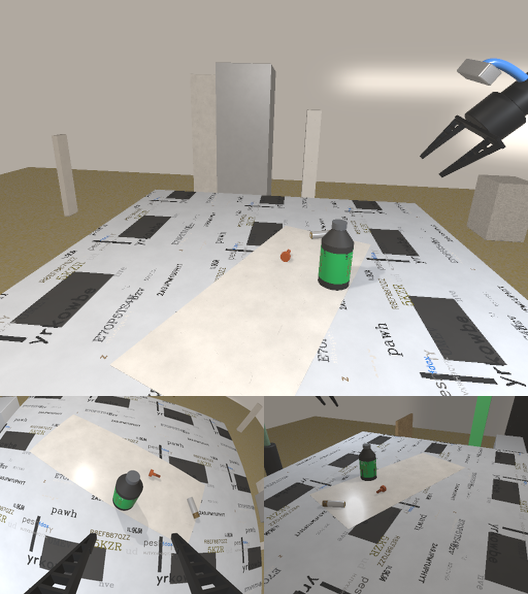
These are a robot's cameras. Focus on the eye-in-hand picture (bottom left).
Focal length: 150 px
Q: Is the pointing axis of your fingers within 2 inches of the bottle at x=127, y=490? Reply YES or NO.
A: YES
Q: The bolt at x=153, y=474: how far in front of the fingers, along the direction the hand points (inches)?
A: Around 14.1 inches to go.
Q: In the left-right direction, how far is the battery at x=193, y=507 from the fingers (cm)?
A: About 19.1 centimetres to the right, I think.
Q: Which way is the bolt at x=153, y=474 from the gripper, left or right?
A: Right, that's it.
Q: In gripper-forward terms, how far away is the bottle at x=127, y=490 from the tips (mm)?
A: 197 millimetres.
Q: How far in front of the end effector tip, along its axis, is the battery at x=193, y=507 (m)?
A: The battery at x=193, y=507 is 0.300 metres ahead.
